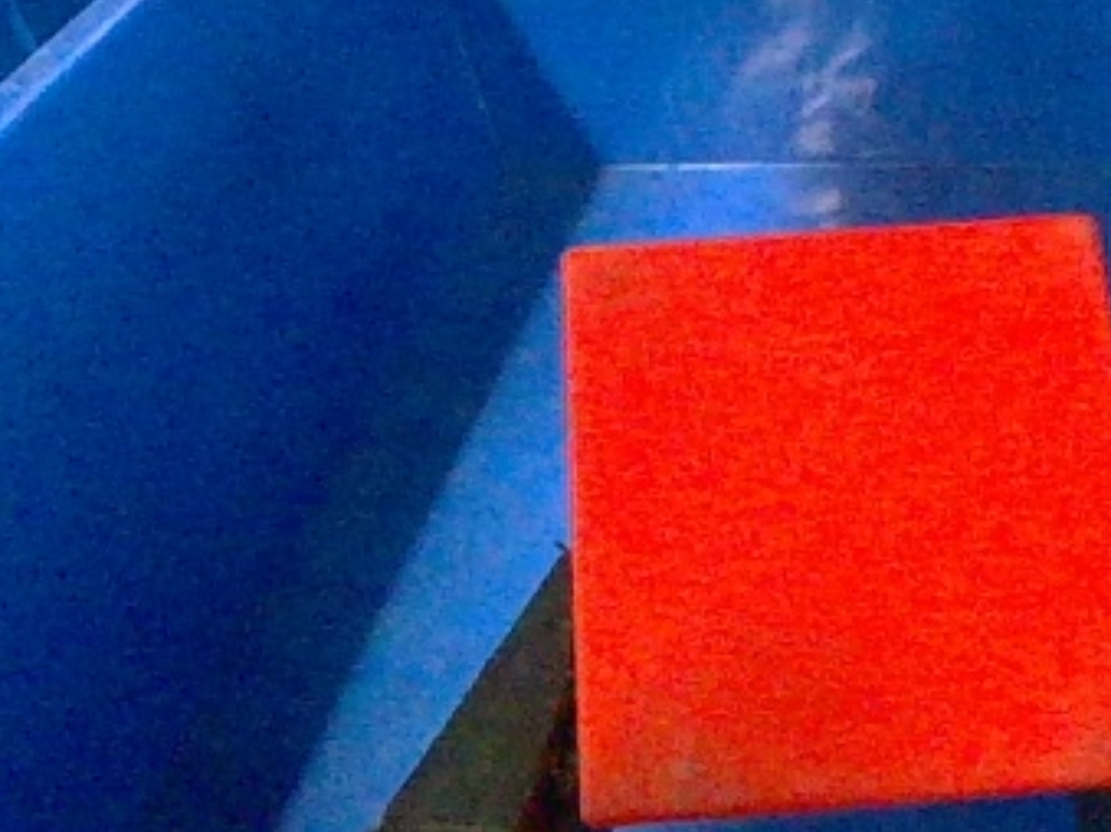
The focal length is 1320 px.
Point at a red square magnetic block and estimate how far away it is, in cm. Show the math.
Pixel: (866, 555)
Endpoints: (850, 233), (888, 805)
Size in pixels = sqrt((888 - 850)^2 + (805 - 233)^2) = 573 px
Actual size: about 3.3 cm
Depth = focal length * actual size / size in pixels = 1320 * 3.3 / 573 = 7.6 cm
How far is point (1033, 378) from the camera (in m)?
0.077
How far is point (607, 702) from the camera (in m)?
0.071
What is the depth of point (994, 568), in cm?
7.4
